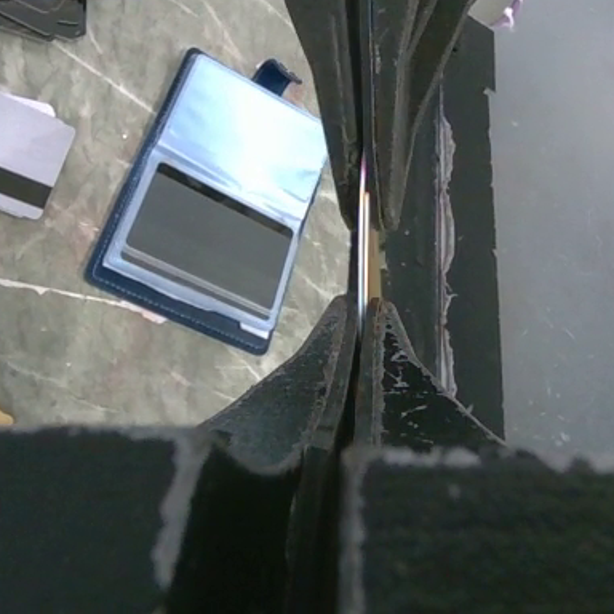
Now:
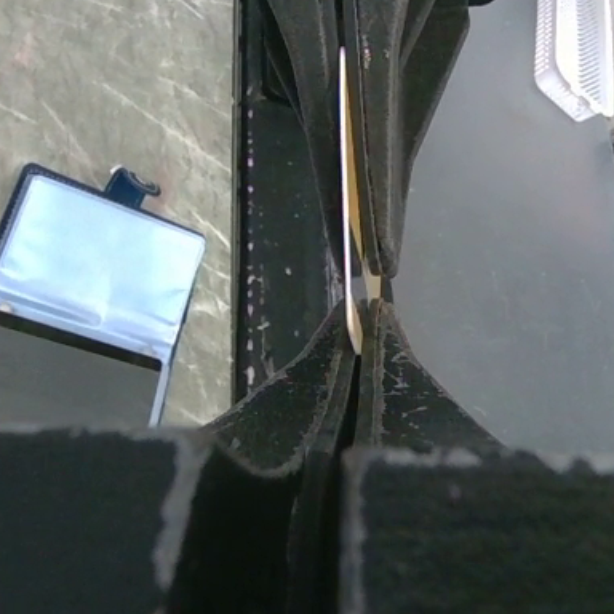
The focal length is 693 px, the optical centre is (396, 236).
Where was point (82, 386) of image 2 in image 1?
[228, 237]
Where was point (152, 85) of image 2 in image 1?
out of view
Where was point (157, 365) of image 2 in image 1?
[289, 233]
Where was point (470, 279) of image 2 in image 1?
[566, 213]
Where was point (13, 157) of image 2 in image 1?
[178, 42]
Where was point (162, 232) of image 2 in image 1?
[299, 119]
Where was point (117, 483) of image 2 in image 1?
on the gripper
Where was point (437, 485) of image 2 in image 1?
on the gripper
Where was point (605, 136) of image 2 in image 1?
out of view
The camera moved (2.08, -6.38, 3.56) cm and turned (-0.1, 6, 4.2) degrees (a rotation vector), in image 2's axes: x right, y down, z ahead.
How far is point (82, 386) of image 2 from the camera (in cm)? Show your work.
In image 1: (228, 237)
Lens distortion: small
Corrected for the turn = (228, 237) rotated by (0.1, -6, -4.2) degrees = (149, 251)
Shift in y = 251 - 386 = -135 px
Pixels from centre = 251 - 236 = 15 px
Depth = (focal length * move down - pixels from centre * move ahead) / shift = (693 * (-6.38) - 15 * 3.56) / (-135) = (-4421.34 - 53.4) / (-135) = -4474.74 / (-135) = 33.1 cm
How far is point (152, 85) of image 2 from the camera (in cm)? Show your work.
In image 1: out of view, so can't triangulate
Depth by eye ~ 43.6 cm
